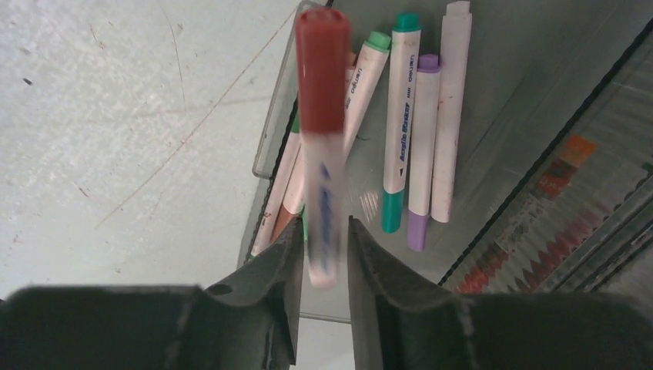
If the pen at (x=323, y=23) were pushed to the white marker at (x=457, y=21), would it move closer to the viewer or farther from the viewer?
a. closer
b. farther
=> b
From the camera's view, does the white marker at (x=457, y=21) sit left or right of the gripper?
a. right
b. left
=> a
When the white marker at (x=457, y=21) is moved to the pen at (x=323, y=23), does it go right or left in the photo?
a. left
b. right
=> a
